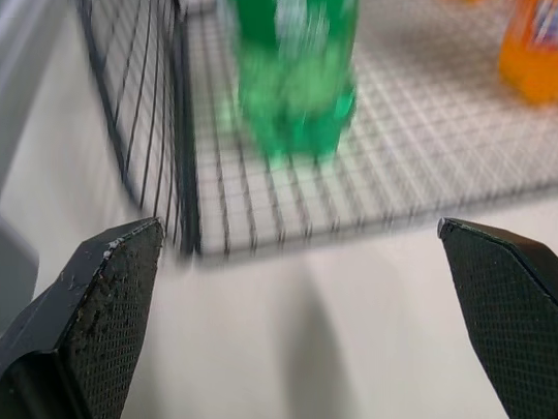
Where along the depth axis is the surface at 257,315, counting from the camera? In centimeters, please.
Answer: approx. 15.7 cm
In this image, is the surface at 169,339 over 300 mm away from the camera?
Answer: no
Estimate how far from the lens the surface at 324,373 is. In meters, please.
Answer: approx. 0.141 m
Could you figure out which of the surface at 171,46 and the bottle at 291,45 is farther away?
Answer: the surface at 171,46
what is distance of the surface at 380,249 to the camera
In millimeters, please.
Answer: approx. 171 mm
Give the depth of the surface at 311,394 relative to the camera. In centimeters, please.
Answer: approx. 13.7 cm
